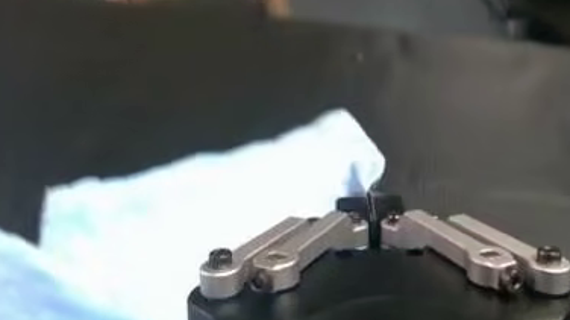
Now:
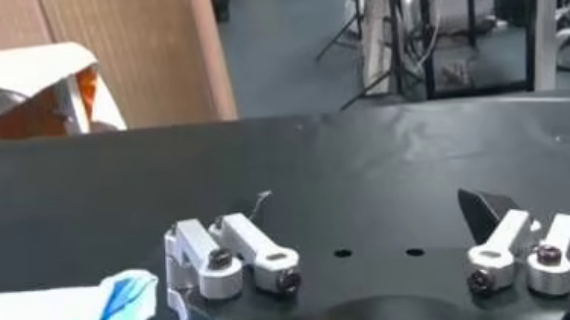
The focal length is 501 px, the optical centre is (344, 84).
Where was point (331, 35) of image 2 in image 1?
out of view
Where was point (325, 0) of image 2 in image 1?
out of view
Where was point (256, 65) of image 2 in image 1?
out of view
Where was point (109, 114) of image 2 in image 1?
out of view
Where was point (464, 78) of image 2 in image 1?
out of view
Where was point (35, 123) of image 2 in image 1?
out of view
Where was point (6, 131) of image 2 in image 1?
out of view
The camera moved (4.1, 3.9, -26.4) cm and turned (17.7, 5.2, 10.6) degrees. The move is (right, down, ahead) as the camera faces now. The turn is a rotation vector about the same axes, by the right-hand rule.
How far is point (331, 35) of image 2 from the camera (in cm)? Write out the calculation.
In image 1: out of view, so can't triangulate
Depth by eye ≈ 406.9 cm
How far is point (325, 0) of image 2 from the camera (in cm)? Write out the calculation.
In image 1: out of view, so can't triangulate
Depth by eye ≈ 528.9 cm
